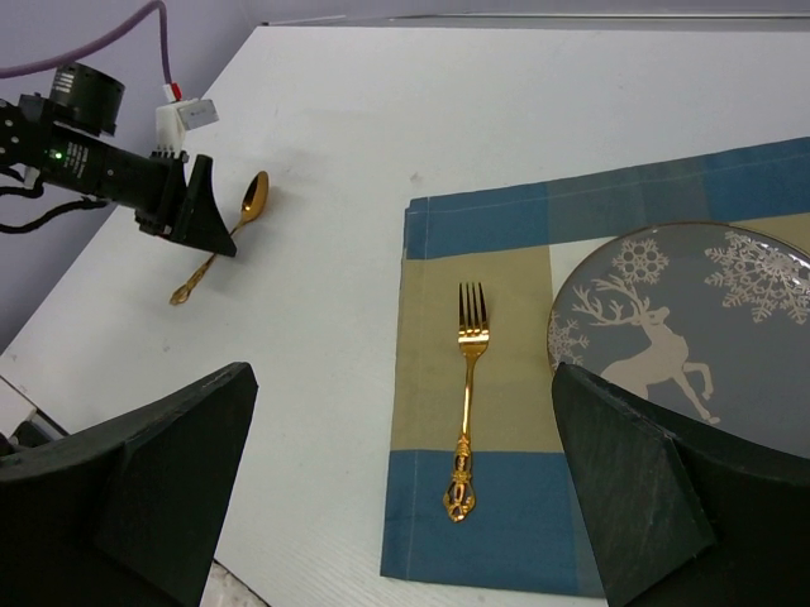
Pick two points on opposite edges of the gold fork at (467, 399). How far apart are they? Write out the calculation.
Actual span ≈ 20.7 cm
Opposite edges: (458, 521), (476, 284)
Apparent span = √((476 - 458)² + (521 - 284)²) = 238 px
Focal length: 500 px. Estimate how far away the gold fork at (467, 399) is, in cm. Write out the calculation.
Distance = focal length × actual span / apparent span = 500 × 20.7 / 238 = 43.5 cm
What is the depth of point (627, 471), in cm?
9.8
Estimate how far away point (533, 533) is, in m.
0.361
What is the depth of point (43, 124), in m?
0.420
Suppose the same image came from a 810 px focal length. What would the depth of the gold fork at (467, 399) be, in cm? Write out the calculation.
Distance = focal length × actual span / apparent span = 810 × 20.7 / 238 = 70.4 cm
